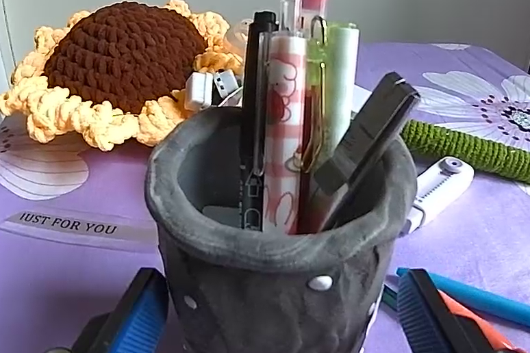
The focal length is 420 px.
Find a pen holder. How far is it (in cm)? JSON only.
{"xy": [276, 312], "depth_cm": 9.1}
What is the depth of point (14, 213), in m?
0.224
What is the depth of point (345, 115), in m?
0.117
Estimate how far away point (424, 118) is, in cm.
34.2
